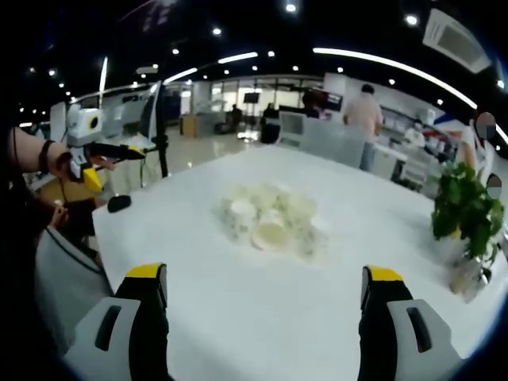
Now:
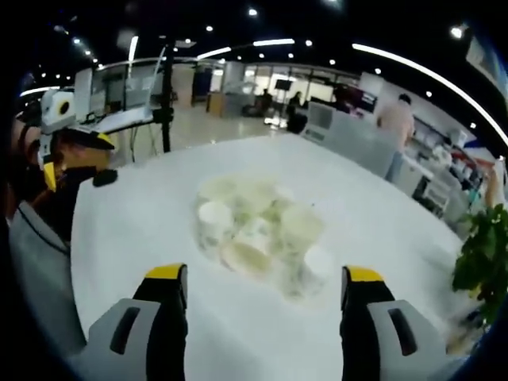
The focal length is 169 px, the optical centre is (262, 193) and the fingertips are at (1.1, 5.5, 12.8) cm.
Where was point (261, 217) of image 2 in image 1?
[272, 208]
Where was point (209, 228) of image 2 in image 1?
[240, 218]
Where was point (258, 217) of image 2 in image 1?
[269, 208]
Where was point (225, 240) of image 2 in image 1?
[252, 226]
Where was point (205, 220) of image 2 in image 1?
[237, 212]
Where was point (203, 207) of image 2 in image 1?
[233, 204]
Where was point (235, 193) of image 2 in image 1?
[250, 193]
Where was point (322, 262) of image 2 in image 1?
[323, 224]
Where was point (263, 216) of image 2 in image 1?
[273, 207]
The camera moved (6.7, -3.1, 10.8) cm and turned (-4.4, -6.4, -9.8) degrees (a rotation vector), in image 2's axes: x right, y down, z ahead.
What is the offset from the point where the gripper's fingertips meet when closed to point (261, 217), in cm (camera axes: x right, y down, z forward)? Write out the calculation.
In image 1: (272, 208)
Lens distortion: small
Without the rotation = (272, 208) rotated by (4.4, 6.4, 9.8) degrees = (289, 198)
Disparity in x = 289 - 261 = 28 px
Pixels from centre = 289 - 262 = 27 px
Depth = (focal length * move right - pixels from centre * move ahead) / disparity = (169 * 6.7 - 27 * 10.8) / 28 = (1132.3 - 291.6) / 28 = 840.7 / 28 = 30.0 cm
Right of the camera = (x - centre x) * depth / focal length = (261 - 262) * 30.0 / 169 = -0.2 cm
Down from the camera = (y - centre y) * depth / focal length = (217 - 193) * 30.0 / 169 = 4.3 cm
From the fingertips = (right, down, depth) - fingertips = (-0.2, 4.3, 30.0) - (1.1, 5.5, 12.8) = (-1.3, -1.2, 17.2) cm
Between the fingers? no
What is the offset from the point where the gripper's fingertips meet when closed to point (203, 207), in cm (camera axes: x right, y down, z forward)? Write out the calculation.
In image 1: (233, 204)
Lens distortion: small
Without the rotation = (233, 204) rotated by (4.4, 6.4, 9.8) degrees = (252, 188)
Disparity in x = 252 - 203 = 49 px
Pixels from centre = 252 - 262 = -10 px
Depth = (focal length * move right - pixels from centre * move ahead) / disparity = (169 * 6.7 - (-10) * 10.8) / 49 = (1132.3 - (-108)) / 49 = 1240.3 / 49 = 25.3 cm
Right of the camera: about -9.3 cm
Down from the camera: about 2.2 cm
From the fingertips = (right, down, depth) - fingertips = (-9.3, 2.2, 25.3) - (1.1, 5.5, 12.8) = (-10.4, -3.3, 12.5) cm
Between the fingers? no
